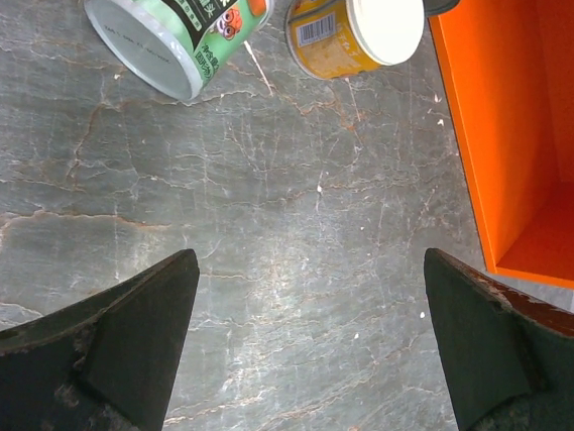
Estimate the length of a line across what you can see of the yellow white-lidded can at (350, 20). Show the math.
Real size ≈ 9.4 cm
Endpoints: (287, 36), (422, 2)
Size in the image = √((422 − 287)² + (36 − 2)²) = 139 px
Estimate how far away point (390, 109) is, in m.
0.361
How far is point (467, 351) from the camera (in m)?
0.105
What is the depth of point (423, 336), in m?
0.416
